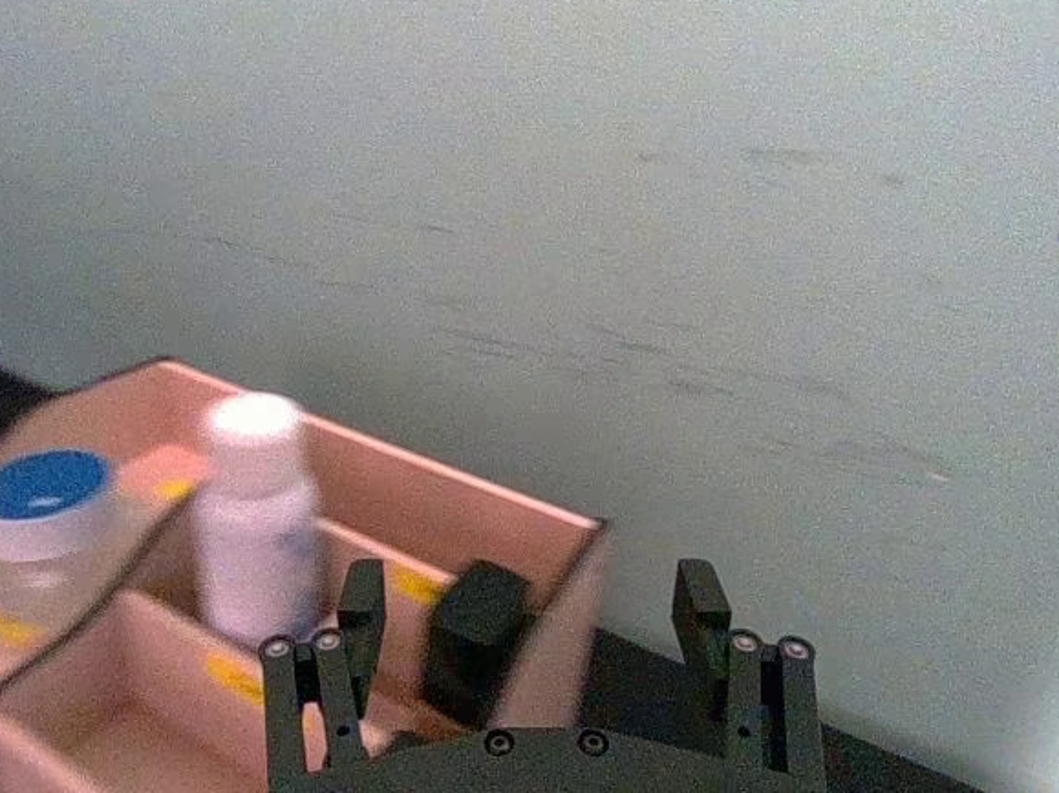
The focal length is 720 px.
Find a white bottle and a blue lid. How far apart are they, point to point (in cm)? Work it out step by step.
White bottle: pixel (255, 510), depth ≈ 26.0 cm
Blue lid: pixel (35, 486), depth ≈ 29.2 cm
Gap across the image ≈ 10.1 cm
Depth gap = 29.2 - 26.0 = 3.2 cm
Total distance = √(gap across the image² + depth gap²) = √(10.1² + 3.2²) = 10.6 cm
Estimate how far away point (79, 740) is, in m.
0.290
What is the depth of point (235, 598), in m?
0.272
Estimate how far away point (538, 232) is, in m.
0.385
